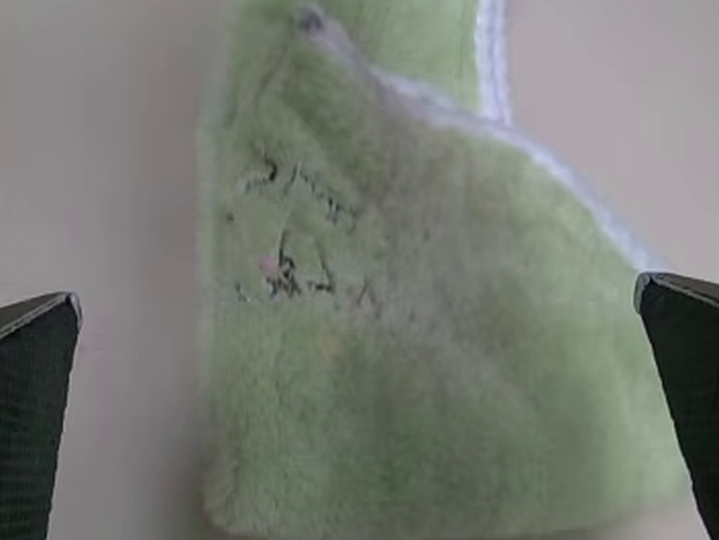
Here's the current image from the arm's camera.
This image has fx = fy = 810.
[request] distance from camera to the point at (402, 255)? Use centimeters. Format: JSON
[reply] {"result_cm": 20.0}
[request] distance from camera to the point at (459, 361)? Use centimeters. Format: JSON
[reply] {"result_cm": 18.7}
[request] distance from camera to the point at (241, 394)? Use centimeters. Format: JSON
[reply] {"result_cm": 16.5}
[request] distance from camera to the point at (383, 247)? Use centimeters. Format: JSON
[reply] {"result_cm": 19.9}
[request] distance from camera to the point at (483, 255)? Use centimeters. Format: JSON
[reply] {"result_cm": 21.0}
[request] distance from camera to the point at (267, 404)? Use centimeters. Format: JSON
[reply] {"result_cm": 16.5}
